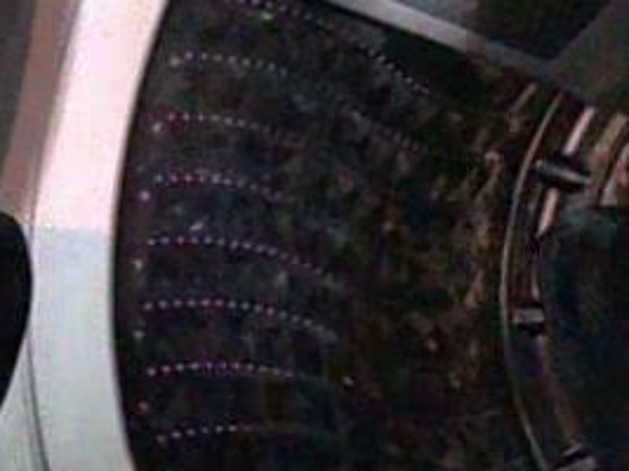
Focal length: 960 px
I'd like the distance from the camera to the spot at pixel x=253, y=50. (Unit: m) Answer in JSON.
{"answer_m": 0.509}
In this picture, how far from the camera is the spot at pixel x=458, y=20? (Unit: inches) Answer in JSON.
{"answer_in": 21.0}
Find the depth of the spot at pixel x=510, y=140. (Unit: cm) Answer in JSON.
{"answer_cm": 67.7}
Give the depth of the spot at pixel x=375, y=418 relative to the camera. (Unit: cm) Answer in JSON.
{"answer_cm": 61.4}
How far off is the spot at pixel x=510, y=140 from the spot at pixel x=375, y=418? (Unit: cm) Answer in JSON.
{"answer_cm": 21.4}
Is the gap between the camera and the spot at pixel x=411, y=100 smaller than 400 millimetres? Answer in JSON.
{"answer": false}
